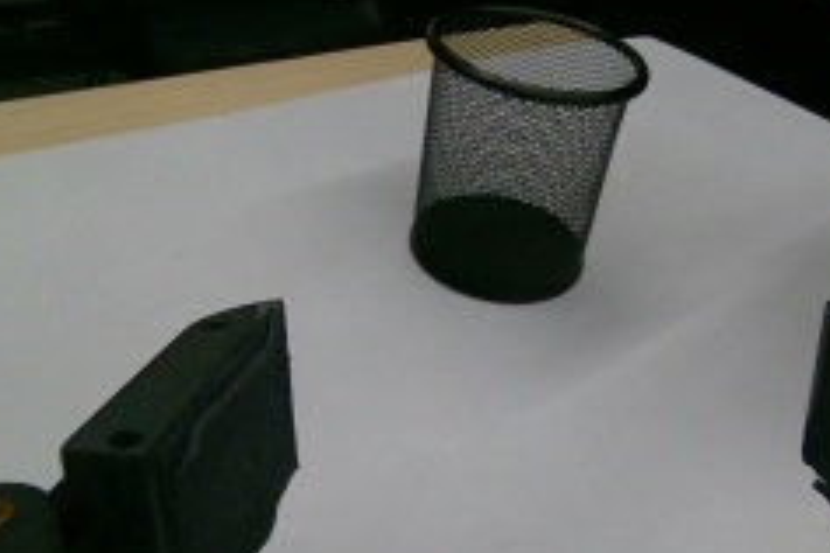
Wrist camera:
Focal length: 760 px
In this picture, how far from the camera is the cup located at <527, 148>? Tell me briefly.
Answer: Relative to the camera, the cup located at <527, 148> sits at a depth of 28.9 cm.
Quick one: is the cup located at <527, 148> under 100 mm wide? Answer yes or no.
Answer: yes
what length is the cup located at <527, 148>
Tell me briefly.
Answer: The true length of the cup located at <527, 148>, not its pixel size, is 13.0 cm.
